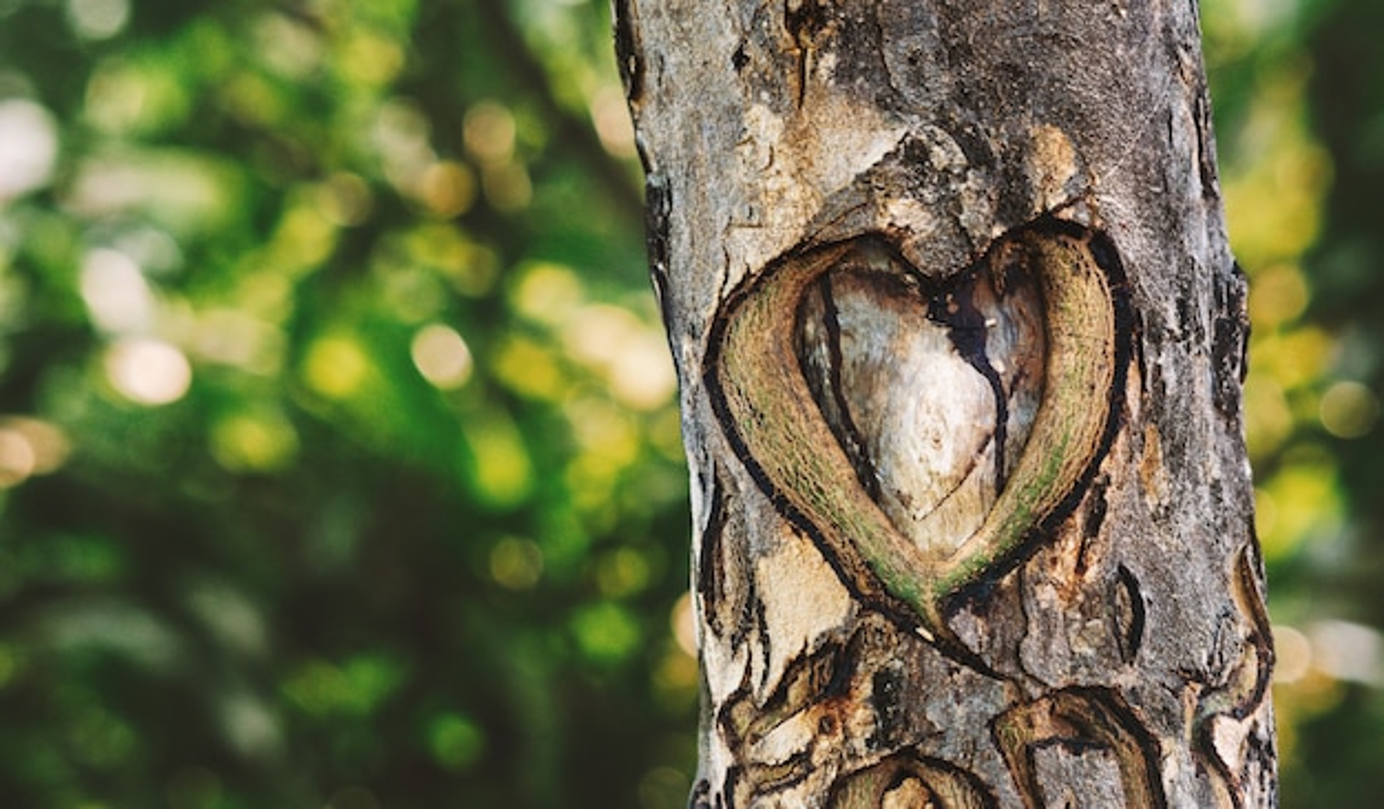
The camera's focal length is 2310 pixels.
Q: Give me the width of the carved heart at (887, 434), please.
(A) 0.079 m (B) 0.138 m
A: (B)
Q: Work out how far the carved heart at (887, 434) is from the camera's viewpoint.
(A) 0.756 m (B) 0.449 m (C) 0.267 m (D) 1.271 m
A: (A)
